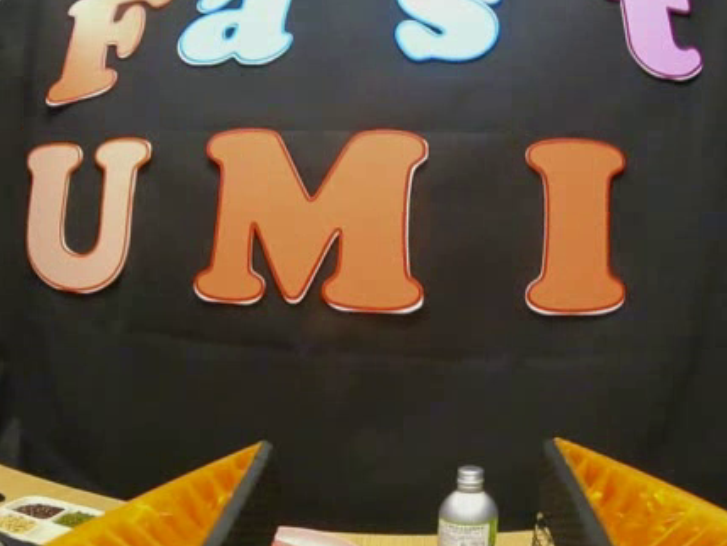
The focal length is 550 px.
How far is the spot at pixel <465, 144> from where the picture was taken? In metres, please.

0.862 metres

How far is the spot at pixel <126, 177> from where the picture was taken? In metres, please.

0.944 metres

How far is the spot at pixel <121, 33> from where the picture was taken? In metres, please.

1.047 metres

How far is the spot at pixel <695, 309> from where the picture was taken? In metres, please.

0.772 metres

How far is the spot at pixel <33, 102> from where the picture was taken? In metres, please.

1.047 metres

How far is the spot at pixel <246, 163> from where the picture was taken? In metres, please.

0.898 metres

